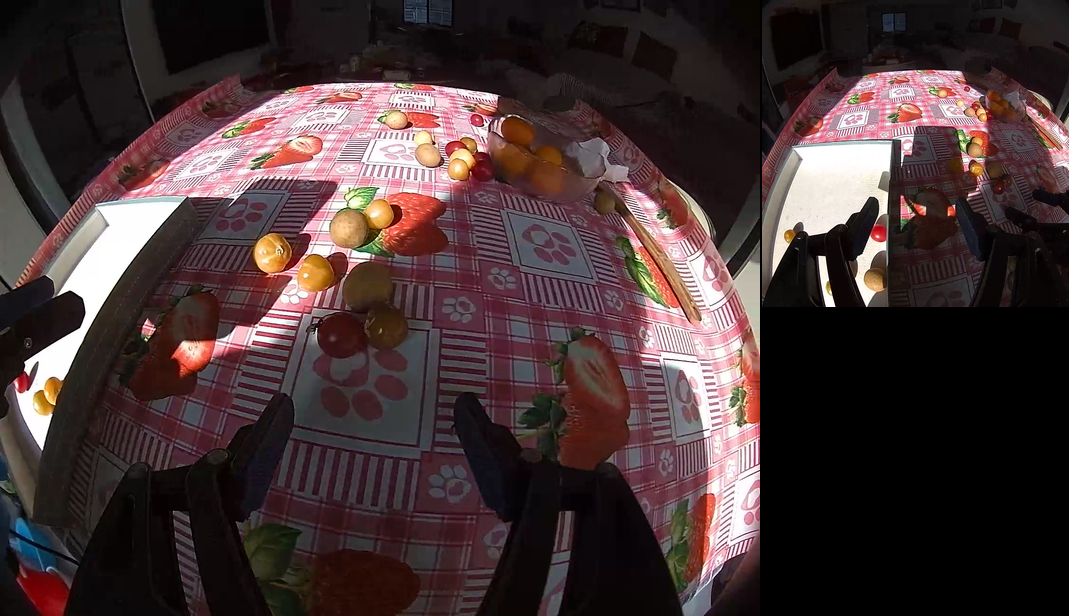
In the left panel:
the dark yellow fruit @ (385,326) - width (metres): 0.020
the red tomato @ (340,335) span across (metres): 0.024
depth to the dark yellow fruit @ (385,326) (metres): 0.135
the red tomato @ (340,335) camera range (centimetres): 13.4
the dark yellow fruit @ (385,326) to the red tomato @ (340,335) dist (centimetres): 2.2
